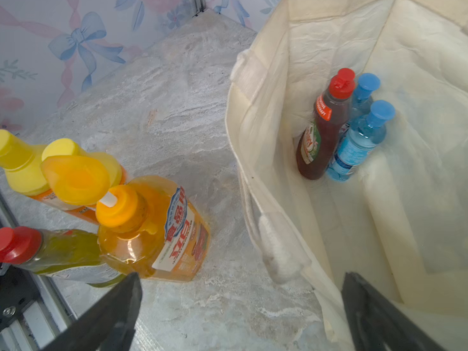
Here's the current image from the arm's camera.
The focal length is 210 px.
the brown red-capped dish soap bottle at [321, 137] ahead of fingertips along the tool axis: 9.7 inches
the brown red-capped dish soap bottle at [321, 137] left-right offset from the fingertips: right 4.4 inches
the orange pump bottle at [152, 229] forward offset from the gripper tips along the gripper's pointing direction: 3.4 inches
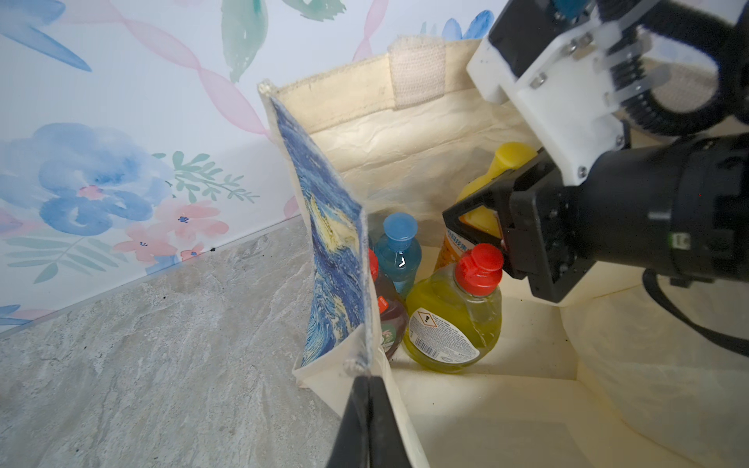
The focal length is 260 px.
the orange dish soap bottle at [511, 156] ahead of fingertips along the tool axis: 4.8 inches
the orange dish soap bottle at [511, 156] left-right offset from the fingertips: right 3.8 inches
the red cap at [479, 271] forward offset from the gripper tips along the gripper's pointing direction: 3.3 inches
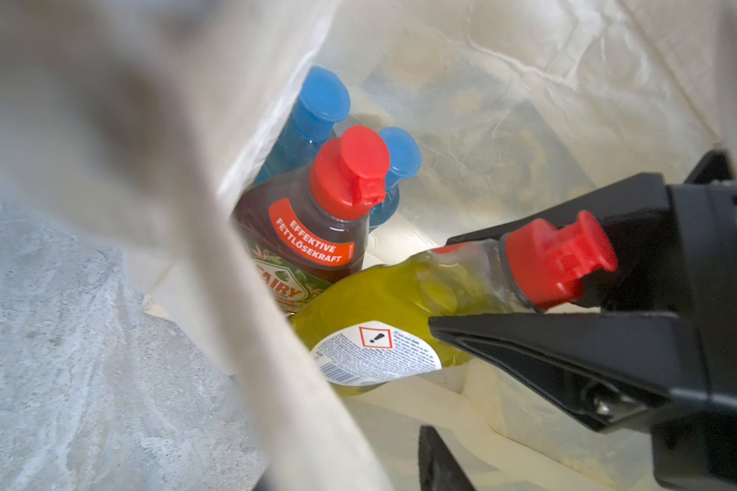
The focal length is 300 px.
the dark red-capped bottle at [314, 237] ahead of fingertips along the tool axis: 2.6 inches
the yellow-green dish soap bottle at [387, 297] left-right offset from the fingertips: right 0.4 inches
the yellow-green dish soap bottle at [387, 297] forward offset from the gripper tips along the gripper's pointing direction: 2.3 inches
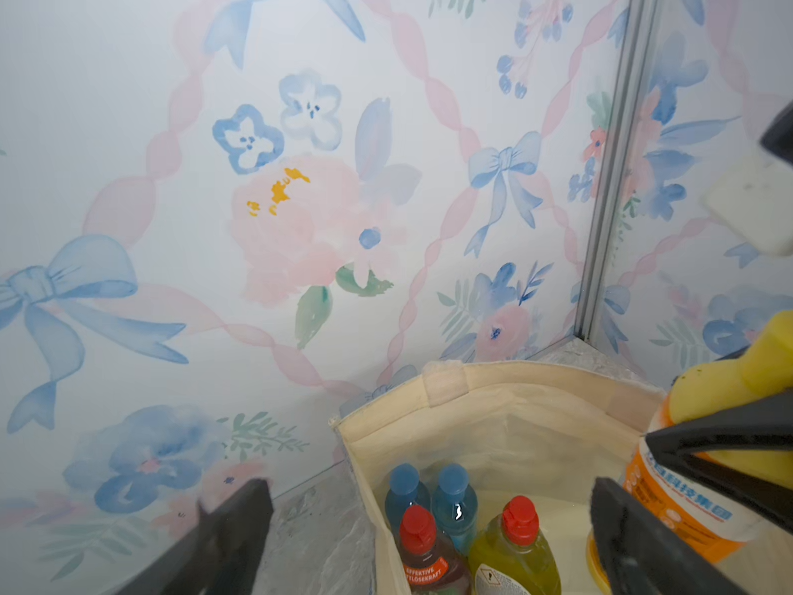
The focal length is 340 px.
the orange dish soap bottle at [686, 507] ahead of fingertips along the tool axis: 1.6 inches
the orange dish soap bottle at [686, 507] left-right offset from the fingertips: right 4.8 inches
